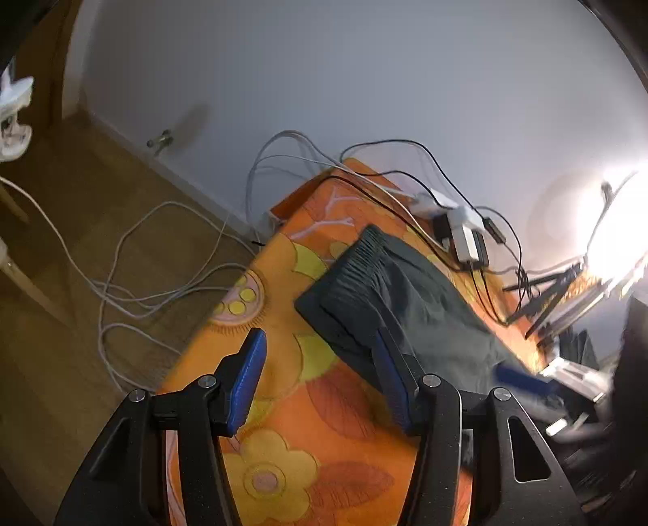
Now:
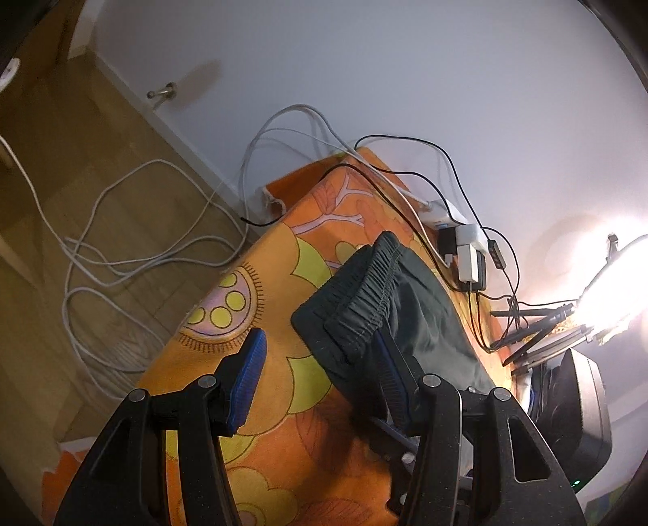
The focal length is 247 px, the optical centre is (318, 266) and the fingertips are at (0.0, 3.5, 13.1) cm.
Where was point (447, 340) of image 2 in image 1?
[452, 315]
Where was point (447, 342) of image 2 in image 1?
[452, 317]
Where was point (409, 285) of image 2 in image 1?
[395, 264]
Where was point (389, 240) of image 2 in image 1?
[371, 230]
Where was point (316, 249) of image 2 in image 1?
[311, 250]
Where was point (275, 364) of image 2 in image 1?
[284, 342]
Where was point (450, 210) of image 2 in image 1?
[436, 198]
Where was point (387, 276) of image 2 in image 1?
[372, 258]
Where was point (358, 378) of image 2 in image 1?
[359, 349]
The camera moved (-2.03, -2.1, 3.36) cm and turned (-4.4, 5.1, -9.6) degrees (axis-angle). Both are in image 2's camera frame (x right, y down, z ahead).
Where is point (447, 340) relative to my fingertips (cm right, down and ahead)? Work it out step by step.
Same point in image 1: (452, 315)
Lens distortion: too large to triangulate
Depth by eye ~ 22.9 cm
Right of the camera ~ 13.8 cm
Down from the camera ~ 8.0 cm
Offset = (right, down, depth) - fingertips = (13.8, 8.0, 22.9) - (0.0, 3.5, 13.1) = (13.8, 4.5, 9.8) cm
Would the fingertips close on that exact spot? no
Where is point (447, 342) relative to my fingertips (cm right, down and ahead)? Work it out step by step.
Same point in image 1: (452, 317)
Lens distortion: too large to triangulate
Depth by eye ~ 22.8 cm
Right of the camera ~ 13.8 cm
Down from the camera ~ 8.1 cm
Offset = (right, down, depth) - fingertips = (13.8, 8.1, 22.8) - (0.0, 3.5, 13.1) = (13.8, 4.6, 9.7) cm
Would the fingertips close on that exact spot? no
